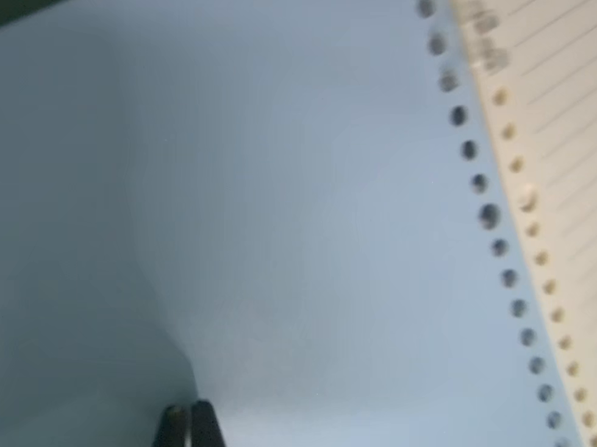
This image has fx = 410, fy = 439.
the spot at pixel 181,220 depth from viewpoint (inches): 3.5
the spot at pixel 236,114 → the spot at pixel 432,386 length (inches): 3.6
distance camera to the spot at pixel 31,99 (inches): 2.7
